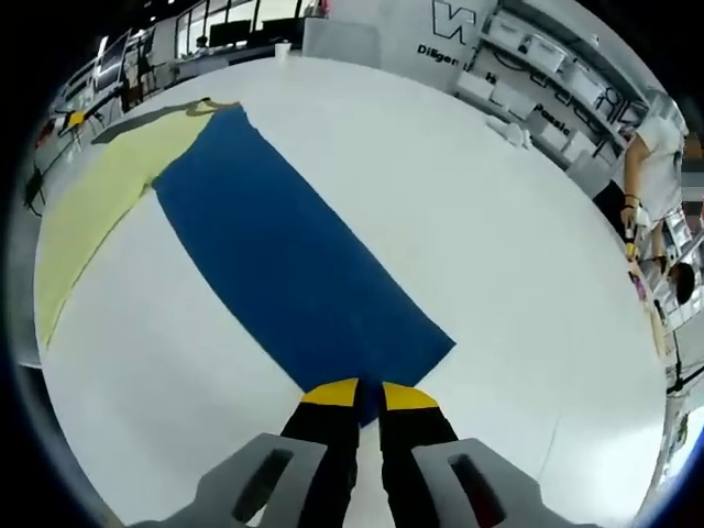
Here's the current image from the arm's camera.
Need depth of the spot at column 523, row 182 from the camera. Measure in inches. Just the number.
13
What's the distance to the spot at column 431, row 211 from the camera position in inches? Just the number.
8
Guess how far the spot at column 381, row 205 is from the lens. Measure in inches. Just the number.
8
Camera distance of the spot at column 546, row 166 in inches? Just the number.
19
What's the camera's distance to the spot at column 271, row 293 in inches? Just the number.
5
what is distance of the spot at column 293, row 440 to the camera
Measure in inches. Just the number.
2
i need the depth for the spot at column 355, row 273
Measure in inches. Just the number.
6
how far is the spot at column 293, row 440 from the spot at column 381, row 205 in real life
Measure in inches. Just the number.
7
